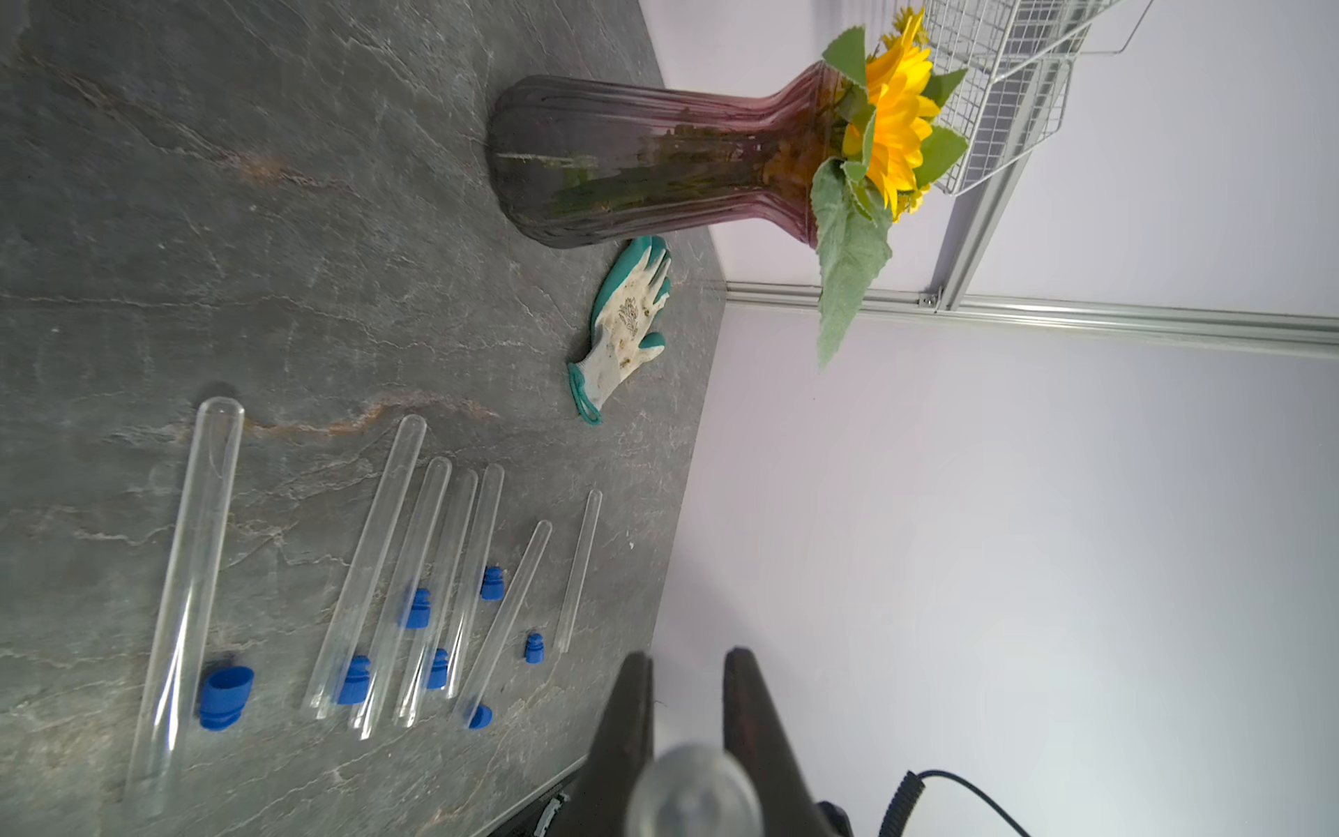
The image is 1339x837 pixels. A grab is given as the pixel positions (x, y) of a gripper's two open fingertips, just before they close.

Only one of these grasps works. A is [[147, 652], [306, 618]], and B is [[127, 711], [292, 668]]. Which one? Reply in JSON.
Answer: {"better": "B", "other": "misses"}

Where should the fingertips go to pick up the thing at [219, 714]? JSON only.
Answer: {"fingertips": [[160, 719], [269, 678]]}

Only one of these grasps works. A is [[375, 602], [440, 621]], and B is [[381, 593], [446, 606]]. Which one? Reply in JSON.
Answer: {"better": "A", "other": "blocked"}

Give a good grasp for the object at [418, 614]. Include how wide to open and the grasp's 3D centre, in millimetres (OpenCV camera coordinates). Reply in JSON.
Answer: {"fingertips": [[387, 595], [433, 623]], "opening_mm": 47, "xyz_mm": [-162, 113, 288]}

